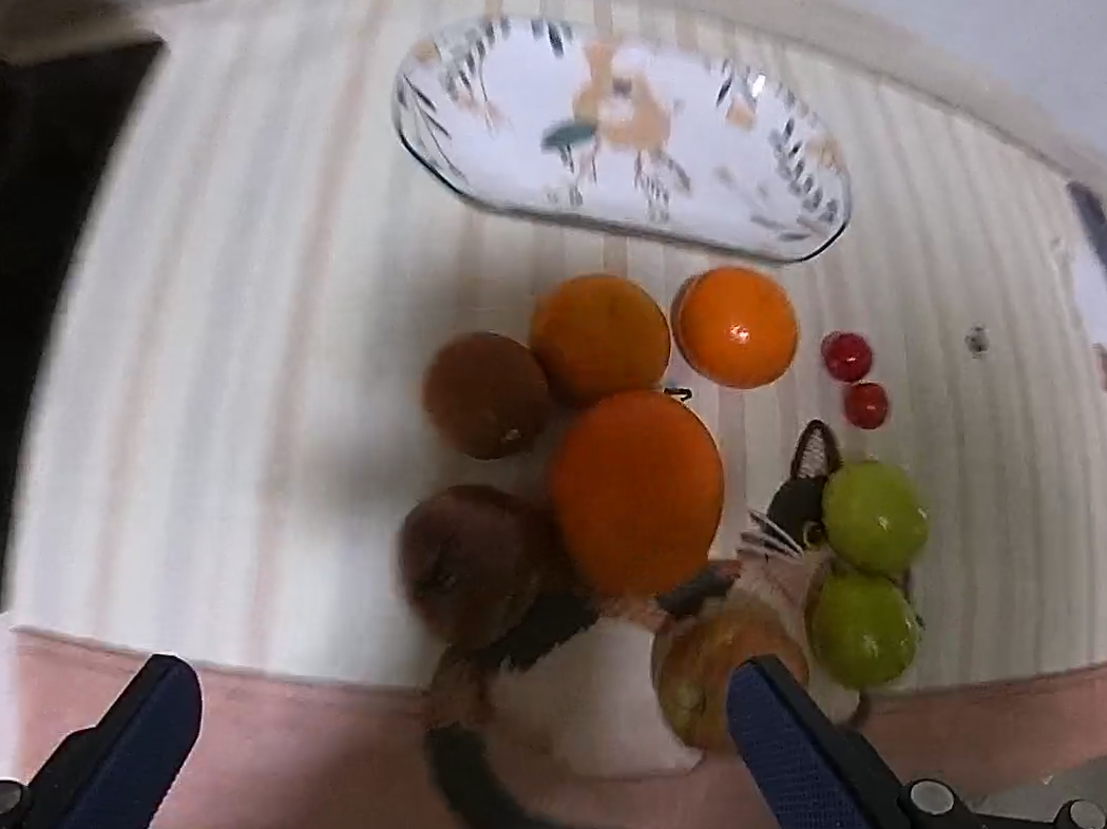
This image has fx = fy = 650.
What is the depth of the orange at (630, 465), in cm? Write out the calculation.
Actual size ≈ 8.0 cm
Opposite edges: (609, 397), (669, 589)
Size in the image = √((669 − 609)² + (589 − 397)²) = 201 px
Distance = focal length × actual size / size in the image = 650 × 8.0 / 201 = 25.9 cm
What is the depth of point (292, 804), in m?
0.259
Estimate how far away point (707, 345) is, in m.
0.283
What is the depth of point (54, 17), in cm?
33.5
